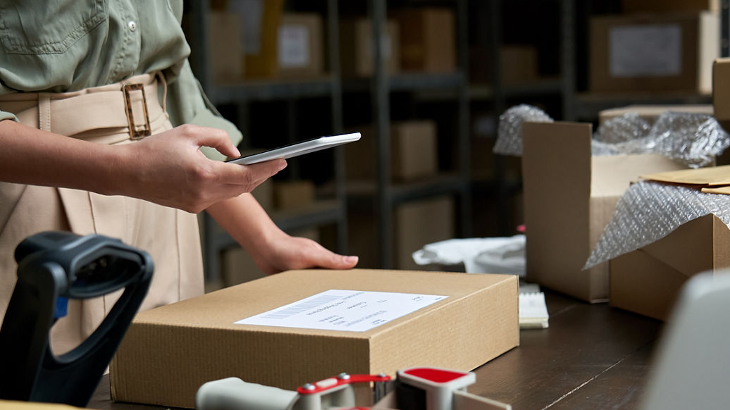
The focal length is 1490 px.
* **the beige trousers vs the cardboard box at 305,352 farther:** the beige trousers
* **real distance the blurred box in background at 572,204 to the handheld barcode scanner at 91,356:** 2.7 ft
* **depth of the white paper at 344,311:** 4.9 ft
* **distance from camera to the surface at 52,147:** 5.4 ft
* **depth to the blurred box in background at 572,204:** 6.3 ft
